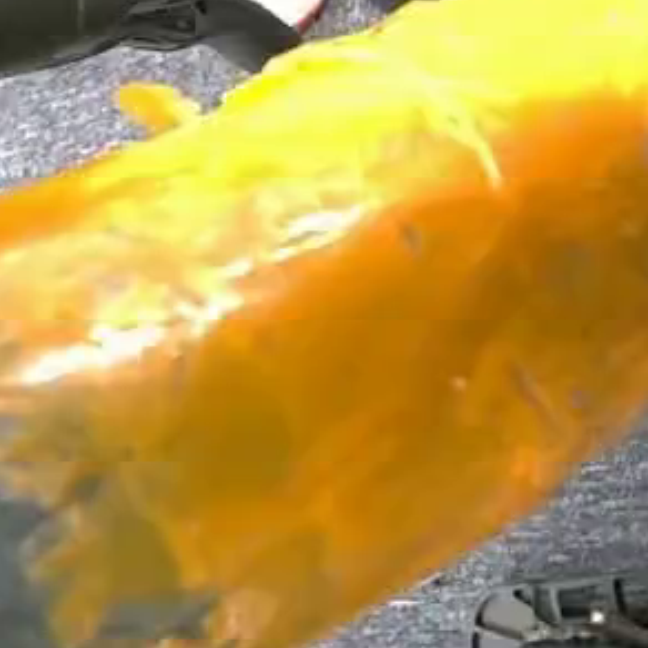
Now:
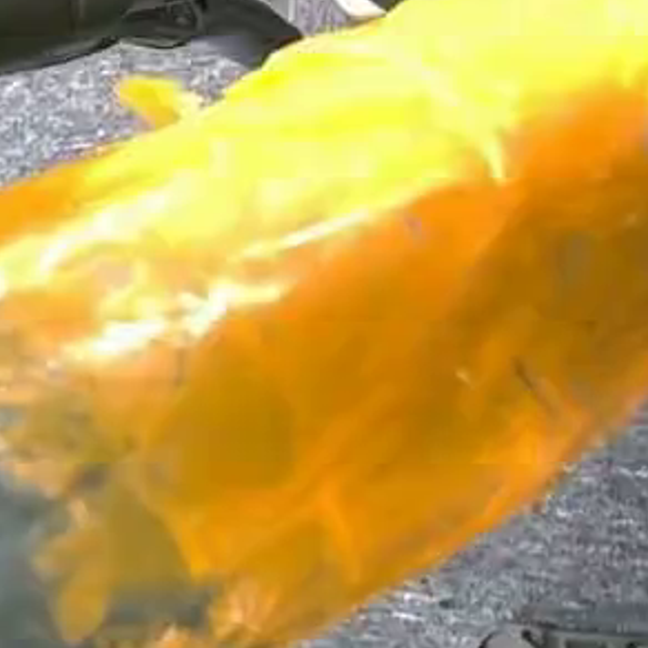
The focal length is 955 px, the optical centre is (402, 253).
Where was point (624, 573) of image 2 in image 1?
[600, 517]
